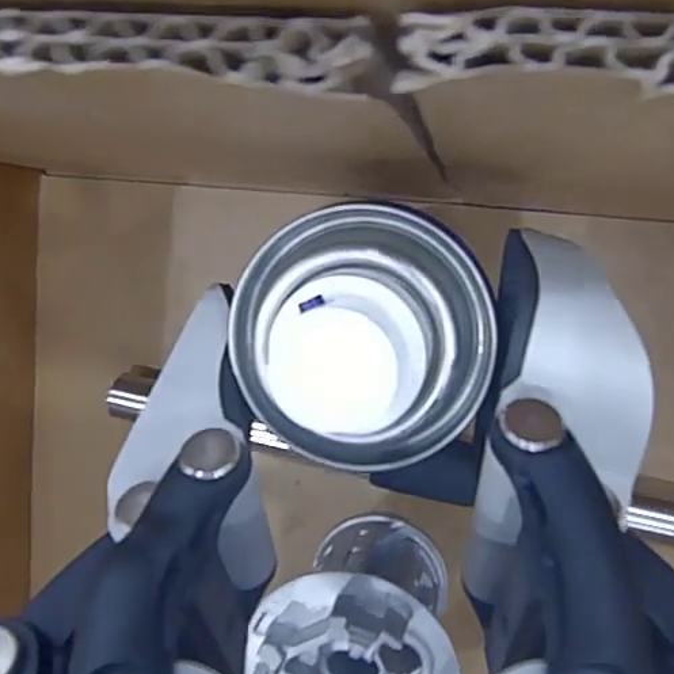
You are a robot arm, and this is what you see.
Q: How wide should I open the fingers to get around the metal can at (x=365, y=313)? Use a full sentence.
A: The width across the metal can at (x=365, y=313) works out to 0.042m.
